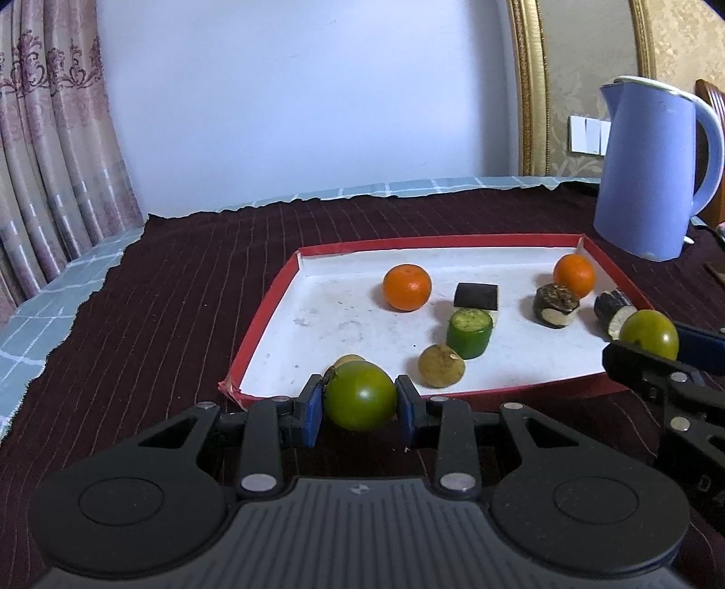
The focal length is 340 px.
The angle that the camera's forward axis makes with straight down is 56 deg.
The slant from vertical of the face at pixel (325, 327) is 89 deg.
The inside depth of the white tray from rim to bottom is 31 mm.
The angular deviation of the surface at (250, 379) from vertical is 19 deg.
